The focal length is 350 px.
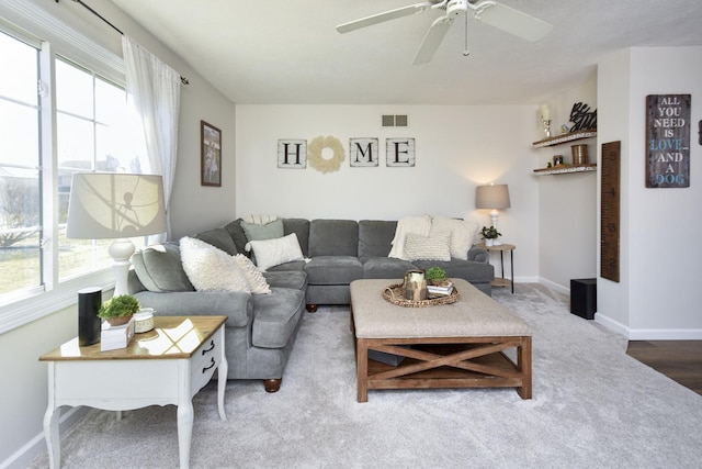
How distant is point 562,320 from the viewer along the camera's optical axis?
3.39m

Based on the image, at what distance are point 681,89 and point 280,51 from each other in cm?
342

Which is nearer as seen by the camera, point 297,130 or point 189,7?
point 189,7

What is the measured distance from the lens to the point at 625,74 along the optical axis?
10.00ft

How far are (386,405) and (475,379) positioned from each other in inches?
21.5

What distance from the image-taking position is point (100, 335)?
1.56 m

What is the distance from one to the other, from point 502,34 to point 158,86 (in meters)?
2.69

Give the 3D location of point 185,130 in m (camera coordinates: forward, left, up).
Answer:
(3.39, 1.59, 1.00)

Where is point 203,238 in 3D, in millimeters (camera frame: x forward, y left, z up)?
(3107, 1302, -39)

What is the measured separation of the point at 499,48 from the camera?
299cm

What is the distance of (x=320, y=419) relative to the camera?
1873mm

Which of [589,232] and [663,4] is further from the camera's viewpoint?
[589,232]

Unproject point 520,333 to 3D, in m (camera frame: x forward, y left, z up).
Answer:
(2.01, -0.97, -0.56)

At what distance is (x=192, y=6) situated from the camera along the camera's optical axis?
2.33 metres

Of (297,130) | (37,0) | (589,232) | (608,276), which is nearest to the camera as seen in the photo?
(37,0)

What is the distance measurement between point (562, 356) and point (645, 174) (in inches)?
69.0

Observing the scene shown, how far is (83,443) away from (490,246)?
13.6 ft

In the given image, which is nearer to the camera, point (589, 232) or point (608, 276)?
point (608, 276)

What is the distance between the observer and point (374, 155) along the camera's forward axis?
4816 mm

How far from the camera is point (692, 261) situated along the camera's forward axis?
3.02 metres

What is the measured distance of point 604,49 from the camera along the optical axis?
3039 mm

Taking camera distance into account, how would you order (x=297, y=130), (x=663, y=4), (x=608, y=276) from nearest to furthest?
(x=663, y=4), (x=608, y=276), (x=297, y=130)

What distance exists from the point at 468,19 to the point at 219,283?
248 centimetres
